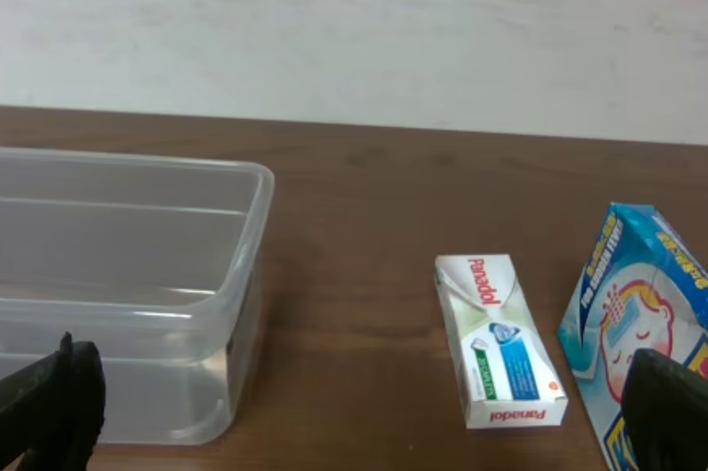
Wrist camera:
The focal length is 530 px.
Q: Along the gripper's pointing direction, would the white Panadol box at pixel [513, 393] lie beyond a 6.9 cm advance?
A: Yes
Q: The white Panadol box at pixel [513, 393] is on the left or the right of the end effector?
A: right
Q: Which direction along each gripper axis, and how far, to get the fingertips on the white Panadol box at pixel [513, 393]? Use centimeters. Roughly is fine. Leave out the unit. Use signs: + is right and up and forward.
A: [8, -13, 13]
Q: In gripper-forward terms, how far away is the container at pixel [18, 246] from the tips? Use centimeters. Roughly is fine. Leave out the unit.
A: 22
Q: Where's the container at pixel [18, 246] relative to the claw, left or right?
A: left
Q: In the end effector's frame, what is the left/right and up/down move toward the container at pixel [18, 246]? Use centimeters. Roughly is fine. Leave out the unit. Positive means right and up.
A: [-22, -10]
